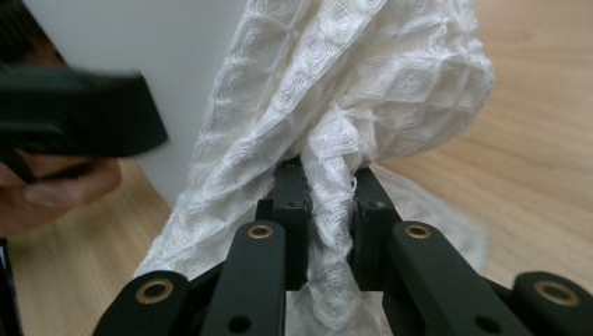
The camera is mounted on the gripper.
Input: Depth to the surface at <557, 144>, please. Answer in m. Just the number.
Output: 0.150
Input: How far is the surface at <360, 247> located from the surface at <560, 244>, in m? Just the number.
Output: 0.106
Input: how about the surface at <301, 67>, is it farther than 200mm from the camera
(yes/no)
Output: no
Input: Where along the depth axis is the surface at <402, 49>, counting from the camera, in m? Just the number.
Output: 0.088
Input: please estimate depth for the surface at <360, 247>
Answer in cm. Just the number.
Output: 7.7
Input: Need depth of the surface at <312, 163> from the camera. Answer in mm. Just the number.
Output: 91
